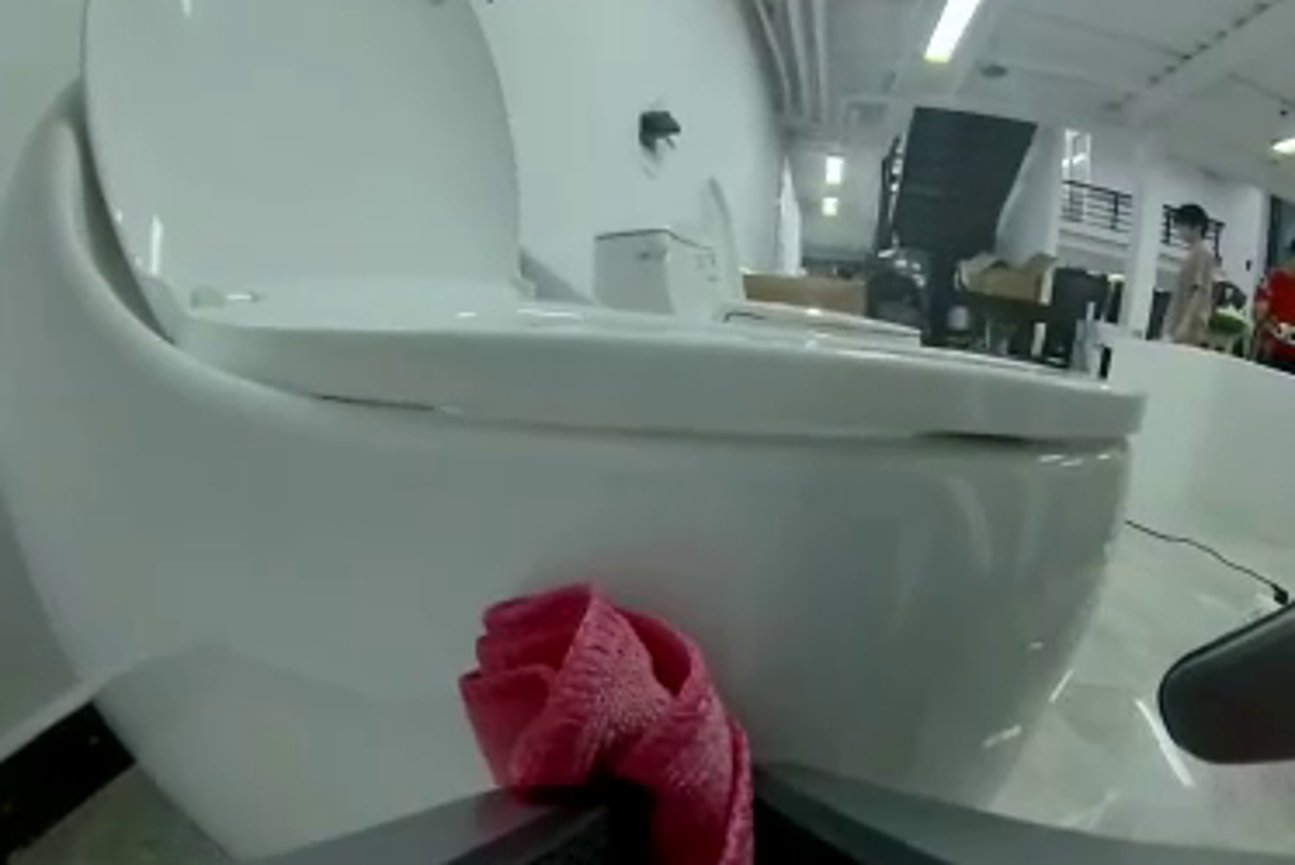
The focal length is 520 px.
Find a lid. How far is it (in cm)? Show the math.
Position in the image: (525, 363)
Endpoints: (661, 433), (668, 318)
Apparent size = sqrt((668 - 661)^2 + (433 - 318)^2) = 115 px
Actual size: about 2.3 cm
Distance from the camera = focal length * actual size / apparent size = 520 * 2.3 / 115 = 10.4 cm
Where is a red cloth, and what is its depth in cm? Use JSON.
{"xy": [578, 689], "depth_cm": 8.2}
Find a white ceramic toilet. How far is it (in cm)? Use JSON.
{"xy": [300, 429], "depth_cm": 10.9}
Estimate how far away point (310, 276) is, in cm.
24.3
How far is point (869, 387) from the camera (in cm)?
10.7
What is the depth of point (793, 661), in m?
0.11
